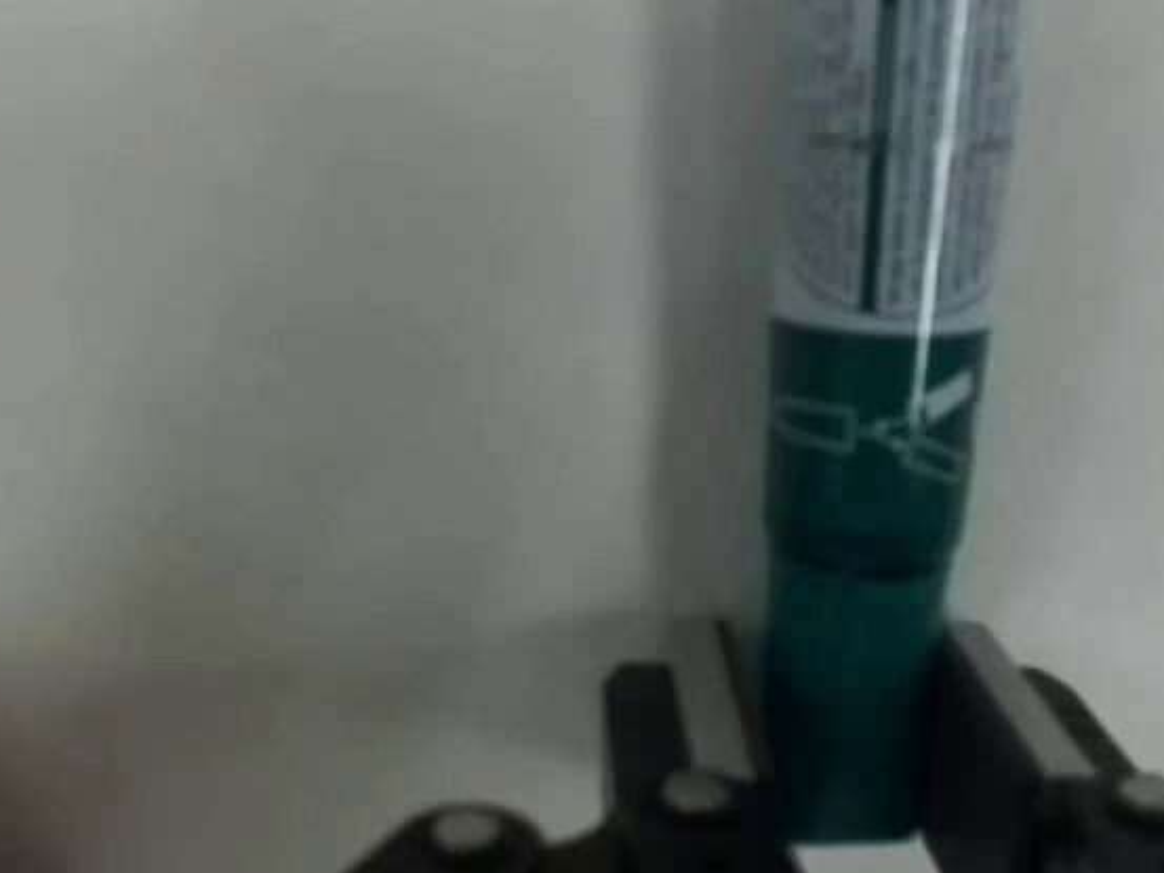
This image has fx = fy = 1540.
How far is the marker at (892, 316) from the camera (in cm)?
13.6
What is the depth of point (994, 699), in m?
0.150
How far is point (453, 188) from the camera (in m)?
0.152
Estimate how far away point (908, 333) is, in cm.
13.7
